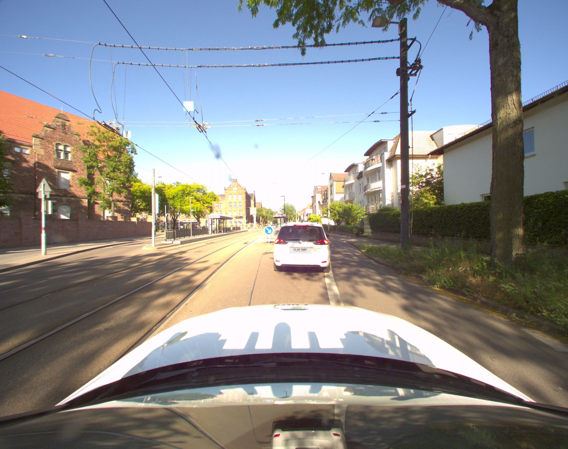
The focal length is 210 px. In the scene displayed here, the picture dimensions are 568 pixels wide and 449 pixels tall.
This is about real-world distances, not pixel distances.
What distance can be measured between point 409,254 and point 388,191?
767 inches

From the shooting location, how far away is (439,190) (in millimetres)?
18162

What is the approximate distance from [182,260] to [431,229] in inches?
501

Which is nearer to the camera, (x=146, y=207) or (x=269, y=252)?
(x=269, y=252)

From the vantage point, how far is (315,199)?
229 feet

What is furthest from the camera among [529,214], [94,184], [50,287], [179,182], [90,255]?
[179,182]

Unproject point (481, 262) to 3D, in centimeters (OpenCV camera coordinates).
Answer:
(451, 92, 496)

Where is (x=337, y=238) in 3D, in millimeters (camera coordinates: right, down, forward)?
(5116, 1596, 21993)

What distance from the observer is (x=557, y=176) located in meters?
9.96

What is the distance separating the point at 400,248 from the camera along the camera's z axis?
7650 millimetres

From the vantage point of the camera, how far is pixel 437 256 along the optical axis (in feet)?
18.8

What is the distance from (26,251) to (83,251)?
2.71 meters

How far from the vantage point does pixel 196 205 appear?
51.5 meters

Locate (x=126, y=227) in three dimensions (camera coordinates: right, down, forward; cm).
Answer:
(-2095, 60, 2753)

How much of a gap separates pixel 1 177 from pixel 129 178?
17700 millimetres

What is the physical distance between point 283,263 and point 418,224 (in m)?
9.88

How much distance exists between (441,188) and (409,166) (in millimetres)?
12303

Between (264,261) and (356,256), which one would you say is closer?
(264,261)

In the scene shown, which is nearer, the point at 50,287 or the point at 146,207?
the point at 50,287

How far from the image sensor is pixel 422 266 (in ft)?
19.7

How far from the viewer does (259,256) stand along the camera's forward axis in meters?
10.3

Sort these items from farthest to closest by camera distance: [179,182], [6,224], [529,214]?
[179,182] → [6,224] → [529,214]

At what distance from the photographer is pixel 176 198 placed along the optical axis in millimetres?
53127
